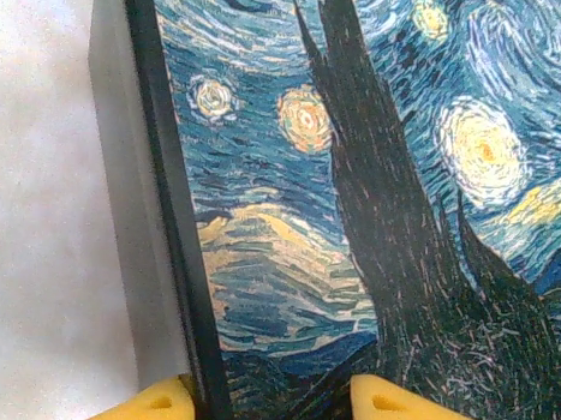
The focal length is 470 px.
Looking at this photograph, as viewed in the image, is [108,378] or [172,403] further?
[108,378]

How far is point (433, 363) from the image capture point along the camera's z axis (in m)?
0.098

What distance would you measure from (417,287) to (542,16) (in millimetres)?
106

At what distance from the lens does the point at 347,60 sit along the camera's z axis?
10.9cm

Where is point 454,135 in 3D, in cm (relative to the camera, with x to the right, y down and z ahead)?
(4.3, -1.9, 11.9)

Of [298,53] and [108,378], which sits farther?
[108,378]

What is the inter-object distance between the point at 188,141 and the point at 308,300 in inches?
1.45

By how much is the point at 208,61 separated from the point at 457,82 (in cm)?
6.8

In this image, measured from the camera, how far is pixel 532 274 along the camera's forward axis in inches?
4.64

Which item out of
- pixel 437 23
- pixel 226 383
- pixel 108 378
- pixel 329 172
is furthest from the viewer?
pixel 108 378

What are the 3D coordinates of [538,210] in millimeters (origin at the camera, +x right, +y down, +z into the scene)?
(69, 0, 126)

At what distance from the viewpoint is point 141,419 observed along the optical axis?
0.237 ft

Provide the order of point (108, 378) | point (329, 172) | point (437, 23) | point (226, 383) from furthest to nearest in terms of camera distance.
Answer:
point (108, 378) > point (437, 23) > point (329, 172) > point (226, 383)

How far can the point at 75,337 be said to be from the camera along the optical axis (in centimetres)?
14.9

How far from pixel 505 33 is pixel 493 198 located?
5.4 centimetres

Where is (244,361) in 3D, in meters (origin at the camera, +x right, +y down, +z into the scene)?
(-0.006, 0.026, 0.081)

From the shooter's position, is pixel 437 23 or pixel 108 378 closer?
pixel 437 23

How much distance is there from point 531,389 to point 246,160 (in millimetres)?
85

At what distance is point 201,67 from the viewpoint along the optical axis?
9.1 cm

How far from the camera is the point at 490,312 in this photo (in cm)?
10.8

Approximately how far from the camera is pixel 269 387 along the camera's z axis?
0.082 metres

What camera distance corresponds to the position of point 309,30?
106mm
